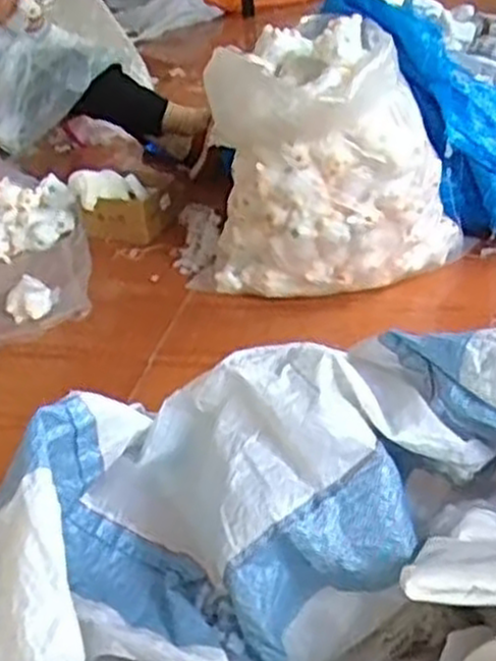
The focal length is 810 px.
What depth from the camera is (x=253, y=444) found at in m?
0.839

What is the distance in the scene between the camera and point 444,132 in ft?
4.863

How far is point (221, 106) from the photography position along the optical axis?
4.382 feet

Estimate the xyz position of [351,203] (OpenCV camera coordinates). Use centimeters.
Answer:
(17.9, -21.9, 137.1)

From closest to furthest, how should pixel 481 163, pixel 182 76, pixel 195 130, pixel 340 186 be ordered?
pixel 340 186 → pixel 481 163 → pixel 195 130 → pixel 182 76

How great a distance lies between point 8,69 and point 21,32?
0.314ft

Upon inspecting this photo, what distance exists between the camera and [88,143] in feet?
7.475

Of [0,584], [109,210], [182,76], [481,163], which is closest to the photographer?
[0,584]

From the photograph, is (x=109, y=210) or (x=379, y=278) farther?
(x=109, y=210)

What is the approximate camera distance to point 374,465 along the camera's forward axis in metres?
0.821

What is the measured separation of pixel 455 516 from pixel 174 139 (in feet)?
4.630

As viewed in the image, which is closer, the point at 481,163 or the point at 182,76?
the point at 481,163

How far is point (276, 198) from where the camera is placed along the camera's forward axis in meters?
1.394

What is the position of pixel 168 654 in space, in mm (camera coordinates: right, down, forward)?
(-77, 319, 833)

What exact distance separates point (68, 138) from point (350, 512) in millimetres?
1718

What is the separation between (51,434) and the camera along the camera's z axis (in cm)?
83.4

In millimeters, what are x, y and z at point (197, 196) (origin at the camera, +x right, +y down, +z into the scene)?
(-126, -335, 2002)

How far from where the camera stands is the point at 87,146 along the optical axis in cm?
229.4

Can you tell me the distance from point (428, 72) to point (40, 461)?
104.5 cm

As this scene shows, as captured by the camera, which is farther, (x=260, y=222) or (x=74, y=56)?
(x=74, y=56)

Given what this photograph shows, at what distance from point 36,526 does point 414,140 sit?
0.937 metres

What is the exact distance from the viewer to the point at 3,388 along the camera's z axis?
1365 millimetres

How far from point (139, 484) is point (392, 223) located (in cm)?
70.5
